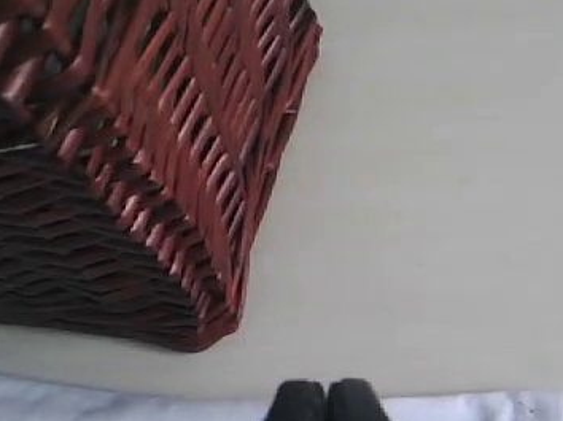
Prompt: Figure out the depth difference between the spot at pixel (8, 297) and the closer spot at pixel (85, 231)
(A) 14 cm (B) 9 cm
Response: (B) 9 cm

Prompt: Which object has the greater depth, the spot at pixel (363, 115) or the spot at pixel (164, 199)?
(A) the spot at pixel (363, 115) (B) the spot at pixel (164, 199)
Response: (A) the spot at pixel (363, 115)

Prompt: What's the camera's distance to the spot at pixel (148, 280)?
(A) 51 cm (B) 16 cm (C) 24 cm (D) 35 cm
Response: (D) 35 cm

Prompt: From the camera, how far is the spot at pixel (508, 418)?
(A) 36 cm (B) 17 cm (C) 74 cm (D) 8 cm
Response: (A) 36 cm

